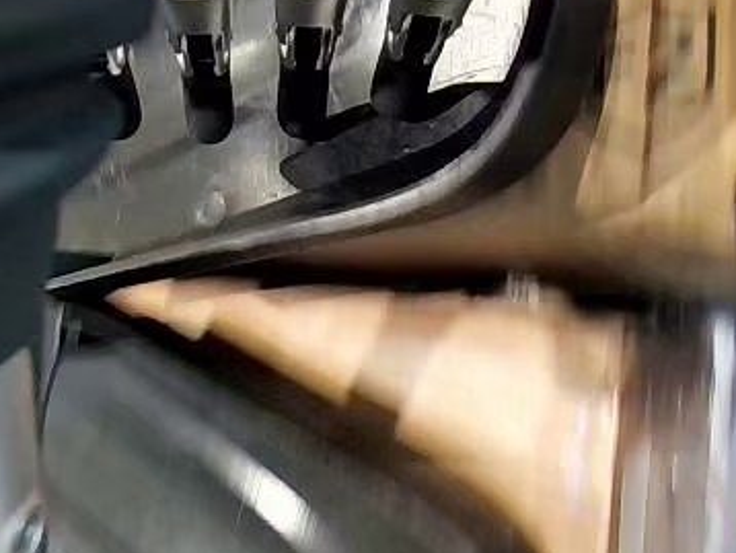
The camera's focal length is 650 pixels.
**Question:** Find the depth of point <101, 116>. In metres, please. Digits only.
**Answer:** 0.060

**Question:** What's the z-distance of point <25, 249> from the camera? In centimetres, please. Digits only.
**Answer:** 5.8

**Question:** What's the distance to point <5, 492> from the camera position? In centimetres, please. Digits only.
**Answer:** 7.3

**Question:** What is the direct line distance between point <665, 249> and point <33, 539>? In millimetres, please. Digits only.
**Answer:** 130

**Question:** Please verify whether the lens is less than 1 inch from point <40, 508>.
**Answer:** No

